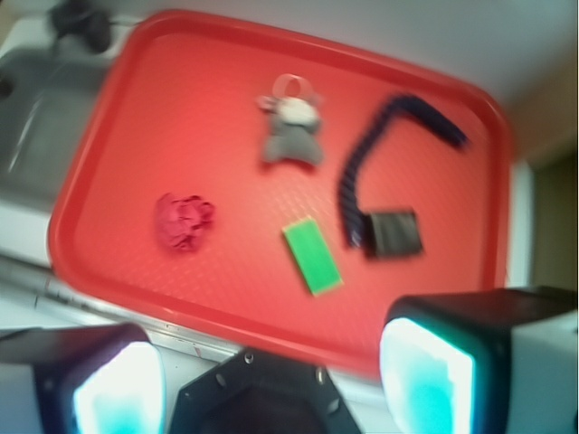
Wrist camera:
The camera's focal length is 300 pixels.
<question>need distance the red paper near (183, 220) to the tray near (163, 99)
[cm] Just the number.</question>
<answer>12.7</answer>
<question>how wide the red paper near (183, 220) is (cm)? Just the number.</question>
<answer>5.0</answer>
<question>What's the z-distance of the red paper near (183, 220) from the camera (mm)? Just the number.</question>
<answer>258</answer>
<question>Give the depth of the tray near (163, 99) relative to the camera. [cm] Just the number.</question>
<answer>28.9</answer>
